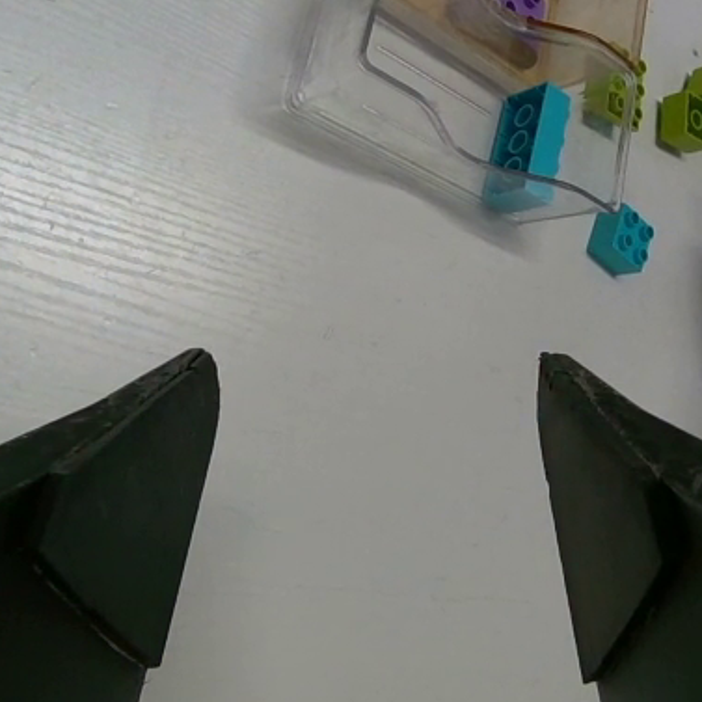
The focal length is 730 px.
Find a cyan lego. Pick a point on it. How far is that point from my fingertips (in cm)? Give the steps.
Where the fingertips would meet: at (375, 368), depth: about 14.9 cm
Cyan lego: at (621, 241), depth: about 43.1 cm
Forward = object depth - fingertip depth = 43.1 - 14.9 = 28.2 cm
Right of the fingertips: about 13.5 cm
Down from the fingertips: about -4.3 cm
Straight-line distance = sqrt(forward^2 + right^2 + down^2) = sqrt(28.2^2 + 13.5^2 + (-4.3)^2) = 31.6 cm
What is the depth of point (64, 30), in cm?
27.3
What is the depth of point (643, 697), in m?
0.085
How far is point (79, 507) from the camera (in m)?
0.087
